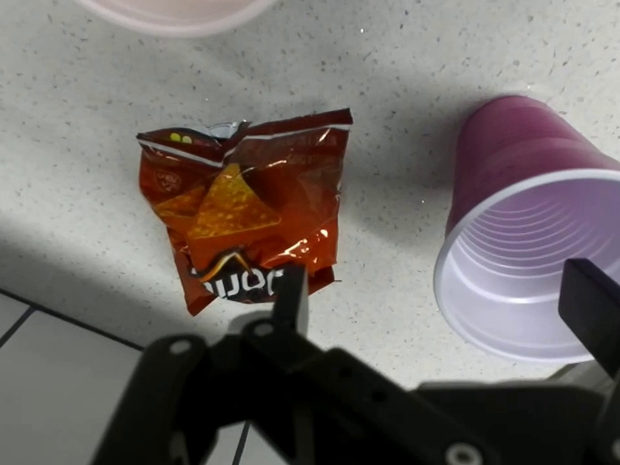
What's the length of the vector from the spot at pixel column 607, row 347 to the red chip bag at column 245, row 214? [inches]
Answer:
~6.8 inches
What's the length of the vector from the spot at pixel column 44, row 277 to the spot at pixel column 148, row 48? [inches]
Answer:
~8.6 inches
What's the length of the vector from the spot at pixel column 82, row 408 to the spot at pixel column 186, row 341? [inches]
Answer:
~11.9 inches
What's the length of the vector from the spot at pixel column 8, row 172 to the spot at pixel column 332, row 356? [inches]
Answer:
~12.7 inches
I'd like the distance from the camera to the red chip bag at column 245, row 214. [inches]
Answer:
~9.8 inches
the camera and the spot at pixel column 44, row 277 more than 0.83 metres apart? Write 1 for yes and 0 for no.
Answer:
0
